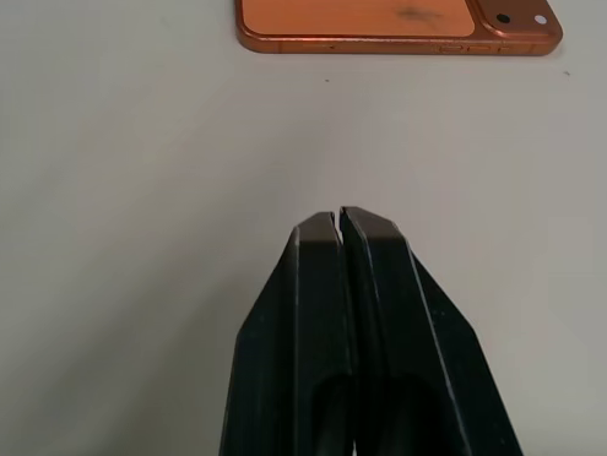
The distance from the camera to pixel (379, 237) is 7cm.
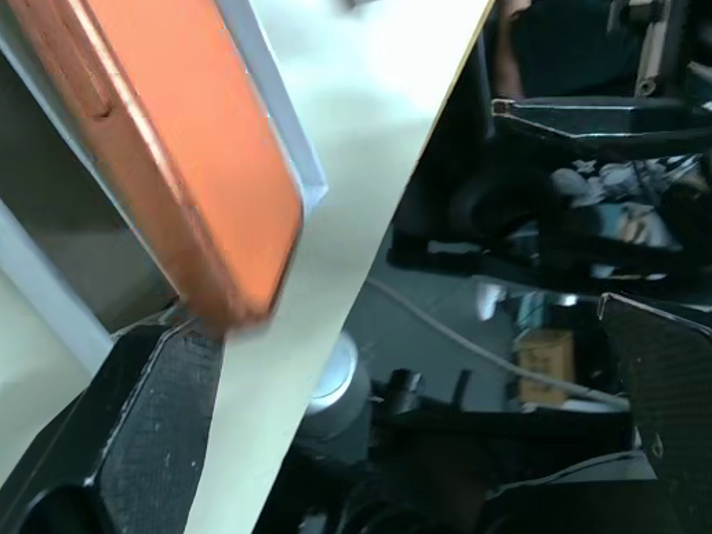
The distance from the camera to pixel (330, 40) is 22cm.
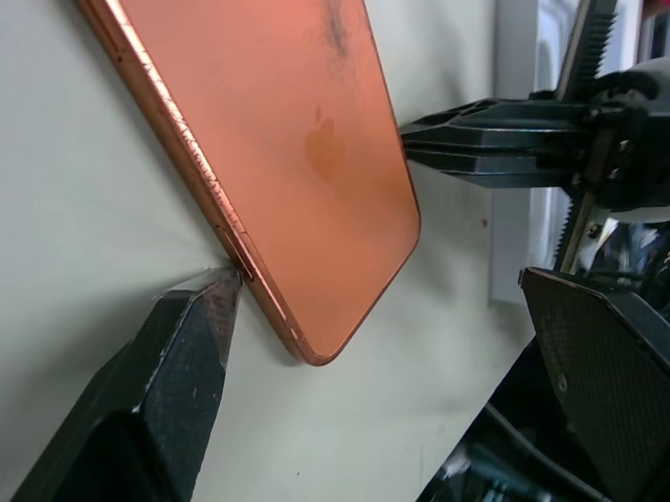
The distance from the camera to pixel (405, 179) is 15cm.
